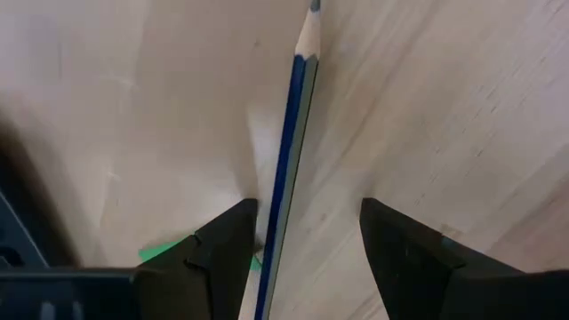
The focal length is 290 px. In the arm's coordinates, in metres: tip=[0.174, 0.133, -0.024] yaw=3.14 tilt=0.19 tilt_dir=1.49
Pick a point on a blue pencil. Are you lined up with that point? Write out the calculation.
Blue pencil: at (300, 94)
Where the gripper would land: (313, 212)
Offset right in the image ≈ -0.005 m
Offset up in the image ≈ 0.049 m
Image right, in the arm's axes = (cos(yaw), sin(yaw)) = (cos(3.14), sin(3.14)) = (-1.000, 0.002)
Image up, in the arm's axes = (-sin(yaw), cos(yaw)) = (-0.002, -1.000)
Move = offset right × image right + offset up × image up = -0.005 × (-1.000, 0.002) + 0.049 × (-0.002, -1.000) = (0.005, -0.049) m
New position = tip + move = (0.174, 0.133) + (0.005, -0.049) = (0.179, 0.084) m
Length of the move = √(0.005² + (-0.049)²) = 0.049 m
Lined up (within 0.02 m)? 0.049 ≥ 0.02, so no
